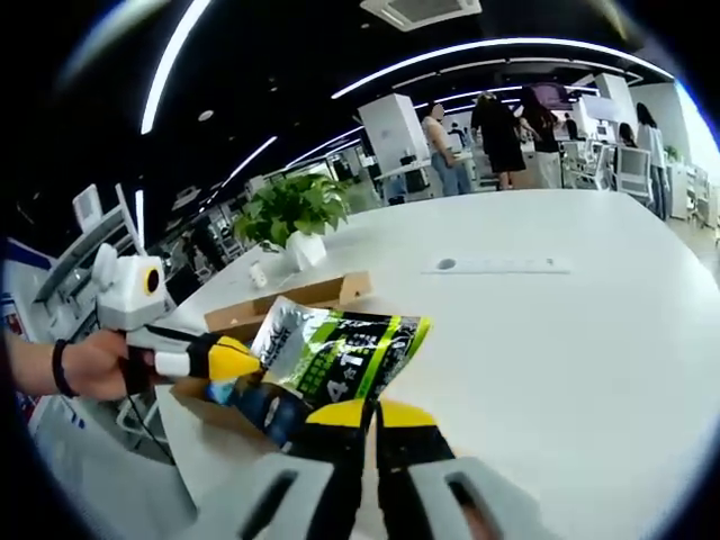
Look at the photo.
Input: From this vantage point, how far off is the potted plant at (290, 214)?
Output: Roughly 24.4 inches.
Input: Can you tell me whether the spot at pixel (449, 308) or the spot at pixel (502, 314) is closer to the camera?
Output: The spot at pixel (502, 314).
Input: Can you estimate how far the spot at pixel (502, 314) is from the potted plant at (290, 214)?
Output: Roughly 22.7 inches.
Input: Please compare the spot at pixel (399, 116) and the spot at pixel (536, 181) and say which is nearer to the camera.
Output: The spot at pixel (536, 181).
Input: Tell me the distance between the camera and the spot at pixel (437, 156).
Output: Roughly 92.5 inches.
